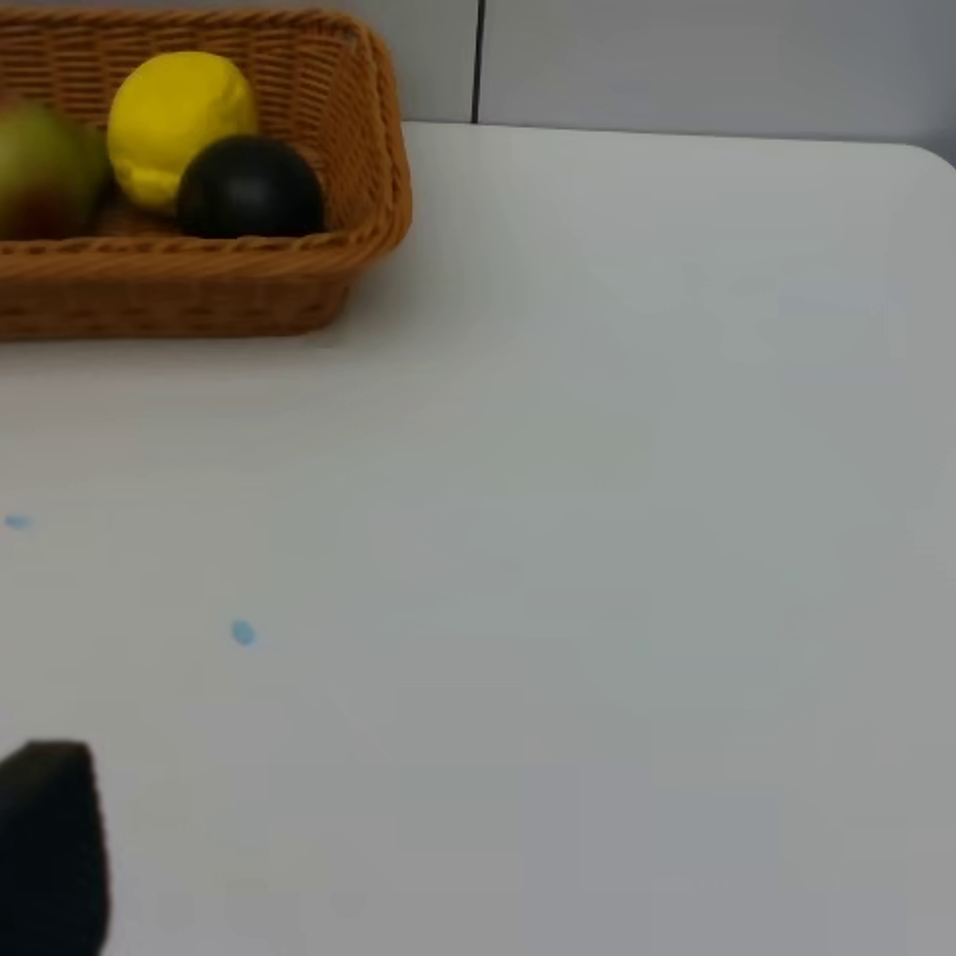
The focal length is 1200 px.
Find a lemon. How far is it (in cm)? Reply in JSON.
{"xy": [186, 100], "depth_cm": 53.5}
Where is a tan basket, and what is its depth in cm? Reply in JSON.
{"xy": [132, 279], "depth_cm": 47.9}
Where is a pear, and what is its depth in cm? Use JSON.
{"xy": [2, 168], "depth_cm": 49.6}
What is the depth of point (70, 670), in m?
0.428
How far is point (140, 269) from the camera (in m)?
0.475
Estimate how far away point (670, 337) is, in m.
0.577
